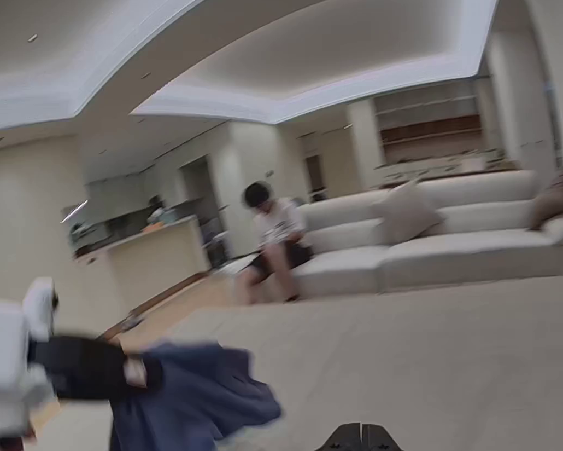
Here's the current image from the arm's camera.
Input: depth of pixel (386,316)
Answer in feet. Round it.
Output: 3 feet.
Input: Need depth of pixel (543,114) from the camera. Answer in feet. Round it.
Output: 8 feet.
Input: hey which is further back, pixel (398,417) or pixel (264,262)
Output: Pixel (264,262).
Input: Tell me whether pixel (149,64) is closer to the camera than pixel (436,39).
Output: Yes.
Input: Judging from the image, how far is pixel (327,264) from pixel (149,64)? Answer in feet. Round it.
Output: 8 feet.
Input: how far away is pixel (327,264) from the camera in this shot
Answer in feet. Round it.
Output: 7 feet.
